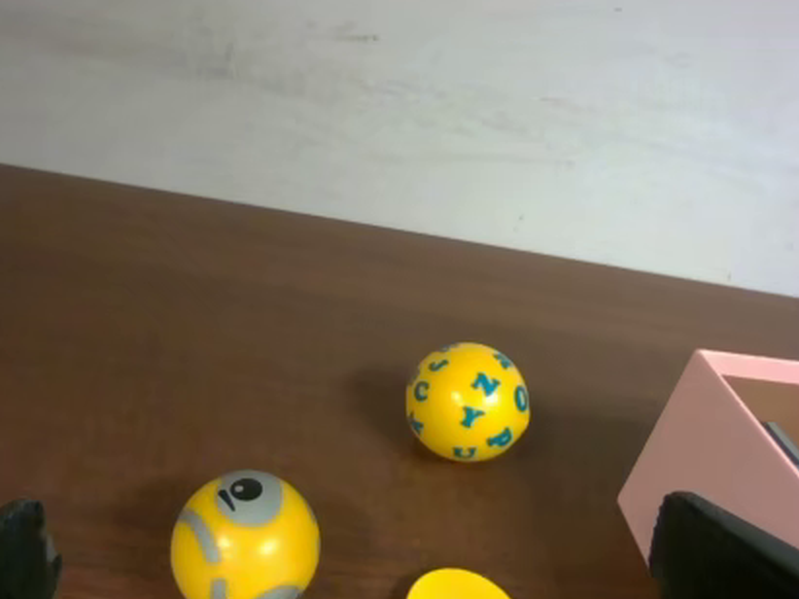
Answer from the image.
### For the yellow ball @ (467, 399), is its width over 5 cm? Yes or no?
Yes

